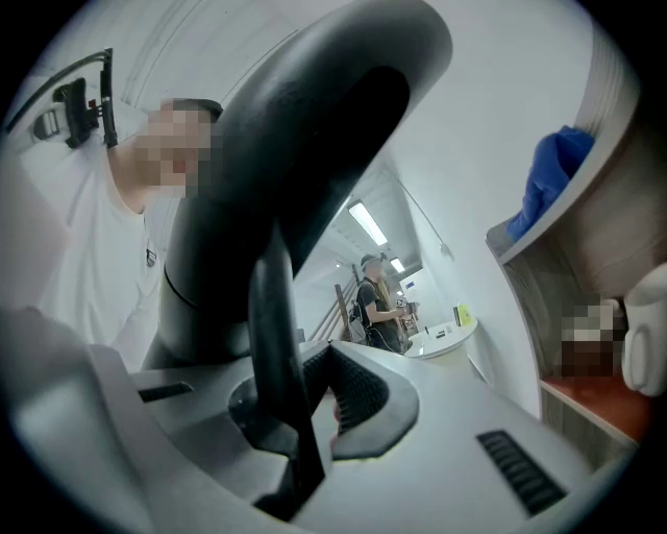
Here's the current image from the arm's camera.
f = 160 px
Please tell me the depth of pixel (460,365) as seen from the camera. Report lengths in millimetres. Digits only.

635

I need to know which of pixel (278,337) and pixel (435,344) is farther from the camera.

pixel (435,344)

How far off is pixel (375,384) from whoever took this picture in millimetres? Digits only.

66

Identify the one closer to the camera: pixel (286,366) or pixel (305,359).

pixel (286,366)

If I drew a straight line from pixel (350,388) to pixel (460,365), how long would it be in millimetres? Digits only.

997

From where this photo was taken, how far away is pixel (350,388) in millimetres? Digits only.

80

